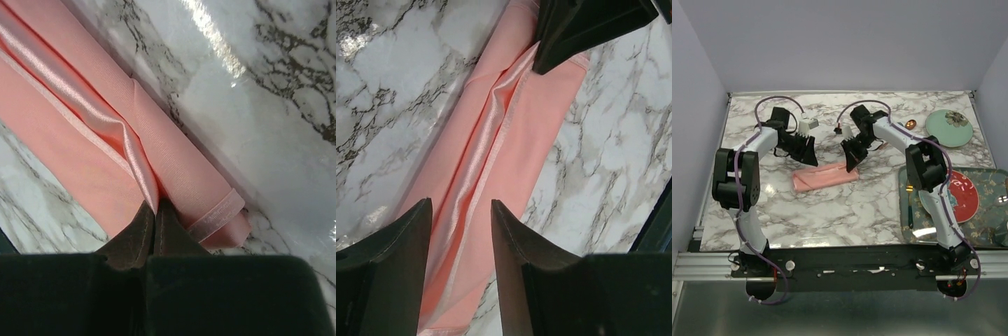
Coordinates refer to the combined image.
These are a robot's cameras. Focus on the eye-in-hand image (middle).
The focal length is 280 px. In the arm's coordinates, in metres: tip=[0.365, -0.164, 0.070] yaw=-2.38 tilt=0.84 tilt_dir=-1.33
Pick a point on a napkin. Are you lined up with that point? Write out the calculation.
Napkin: at (519, 133)
Where the gripper would land if lowered straight down: (433, 190)
Error right in the image ≈ 0.068 m
Error up in the image ≈ 0.037 m
Image right, in the arm's axes = (cos(yaw), sin(yaw)) = (cos(-2.38), sin(-2.38)) = (-0.724, -0.690)
Image up, in the arm's axes = (-sin(yaw), cos(yaw)) = (0.690, -0.724)
Move = error right × image right + error up × image up = 0.068 × (-0.724, -0.690) + 0.037 × (0.690, -0.724) = (-0.024, -0.074) m
New position = tip + move = (0.365, -0.164) + (-0.024, -0.074) = (0.341, -0.238) m
Distance to move = √((-0.024)² + (-0.074)²) = 0.078 m
Lined up (within 0.02 m)? 0.078 ≥ 0.02, so no
